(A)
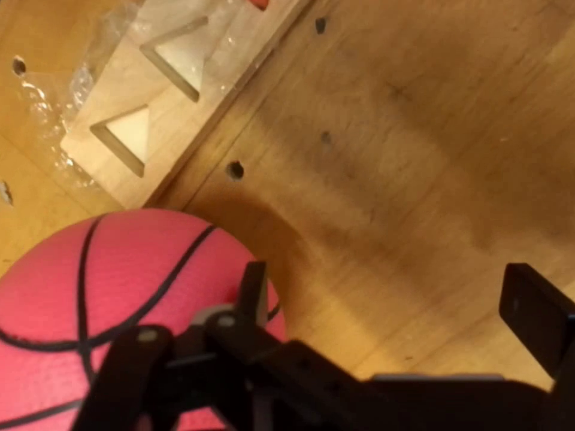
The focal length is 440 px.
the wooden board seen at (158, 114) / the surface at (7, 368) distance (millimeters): 116
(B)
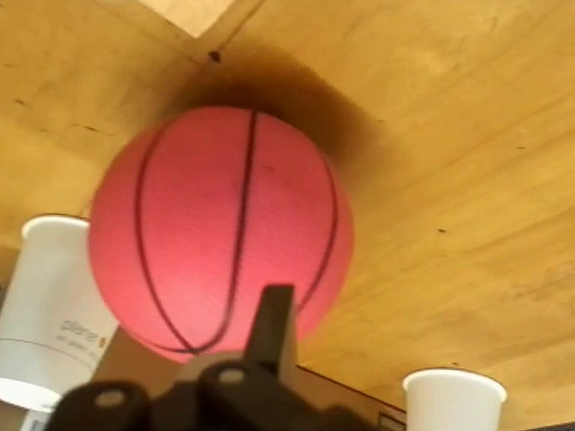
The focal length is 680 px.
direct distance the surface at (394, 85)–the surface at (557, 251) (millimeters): 154
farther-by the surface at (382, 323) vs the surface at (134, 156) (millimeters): 222
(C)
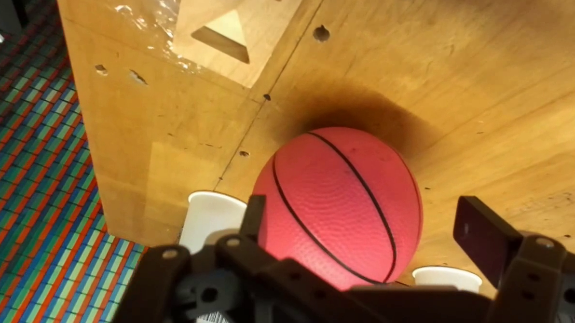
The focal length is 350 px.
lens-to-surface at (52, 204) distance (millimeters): 936
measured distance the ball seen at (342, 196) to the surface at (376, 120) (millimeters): 78
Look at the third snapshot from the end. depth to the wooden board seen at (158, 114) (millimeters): 203
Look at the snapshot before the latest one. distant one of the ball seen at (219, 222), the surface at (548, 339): surface at (548, 339)
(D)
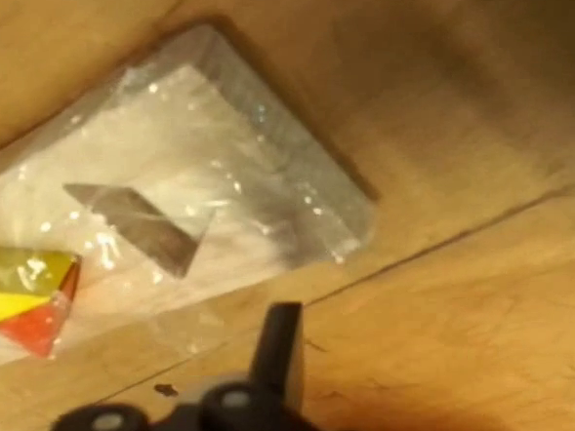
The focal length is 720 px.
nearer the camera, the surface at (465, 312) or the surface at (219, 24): surface at (219, 24)
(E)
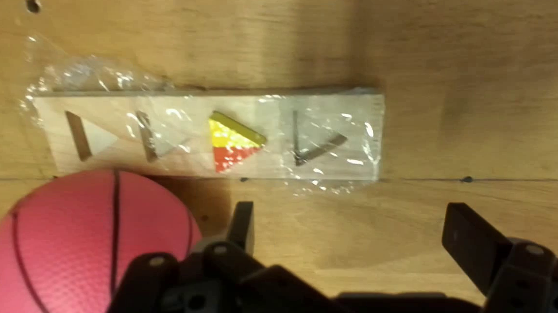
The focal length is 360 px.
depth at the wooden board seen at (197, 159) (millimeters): 227
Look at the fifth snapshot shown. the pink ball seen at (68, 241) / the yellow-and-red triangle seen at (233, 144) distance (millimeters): 96
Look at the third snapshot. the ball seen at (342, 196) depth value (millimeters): 195
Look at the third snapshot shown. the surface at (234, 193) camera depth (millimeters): 414
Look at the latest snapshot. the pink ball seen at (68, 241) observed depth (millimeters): 172
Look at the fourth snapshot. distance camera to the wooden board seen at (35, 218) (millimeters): 171
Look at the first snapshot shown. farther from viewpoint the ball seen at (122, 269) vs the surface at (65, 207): surface at (65, 207)
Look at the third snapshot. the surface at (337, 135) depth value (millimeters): 220
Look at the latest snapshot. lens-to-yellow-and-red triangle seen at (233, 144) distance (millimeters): 205
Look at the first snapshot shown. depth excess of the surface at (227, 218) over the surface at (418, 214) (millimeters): 31
